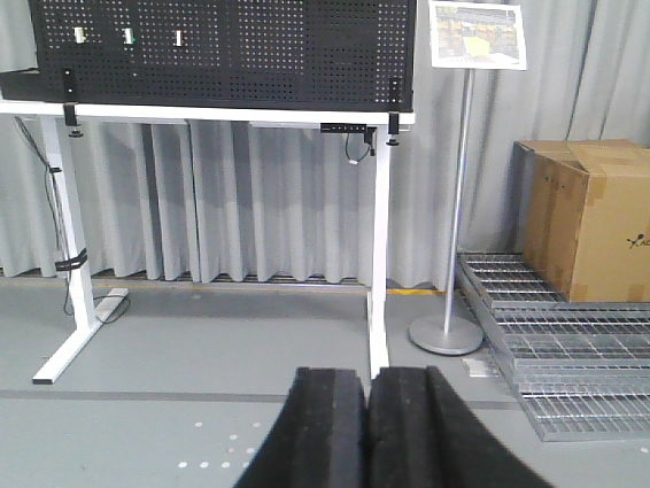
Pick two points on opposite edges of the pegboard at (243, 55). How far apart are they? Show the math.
Actual size ≈ 97.8 cm
Opposite edges: (38, 55), (412, 55)
Size in pixels = 412 - 38 = 374 px
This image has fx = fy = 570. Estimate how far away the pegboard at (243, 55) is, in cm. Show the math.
Distance from the camera = focal length · actual size / size in pixels = 570 · 97.8 / 374 = 149.1 cm
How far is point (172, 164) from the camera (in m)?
2.316
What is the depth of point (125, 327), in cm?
214.0
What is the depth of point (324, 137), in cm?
229.2
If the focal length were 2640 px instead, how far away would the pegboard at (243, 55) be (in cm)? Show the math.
Distance from the camera = focal length · actual size / size in pixels = 2640 · 97.8 / 374 = 690.4 cm
